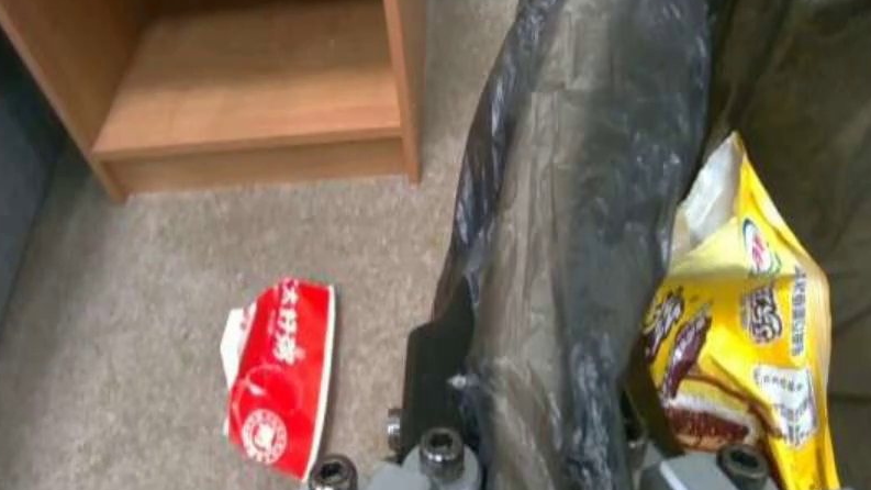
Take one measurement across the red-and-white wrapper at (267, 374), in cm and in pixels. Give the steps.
Physical span ≈ 10.0 cm
Edges: (224, 369), (328, 383)
Span in pixels = √((328 - 224)² + (383 - 369)²) = 105 px
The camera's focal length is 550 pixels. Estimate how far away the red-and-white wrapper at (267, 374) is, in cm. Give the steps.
Depth = focal length × physical span / span in pixels = 550 × 10.0 / 105 = 52.4 cm
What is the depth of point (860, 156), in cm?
22.4
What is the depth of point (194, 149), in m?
0.654
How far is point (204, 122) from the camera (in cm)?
66.3
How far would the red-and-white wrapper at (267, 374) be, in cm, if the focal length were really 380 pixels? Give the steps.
Depth = focal length × physical span / span in pixels = 380 × 10.0 / 105 = 36.2 cm
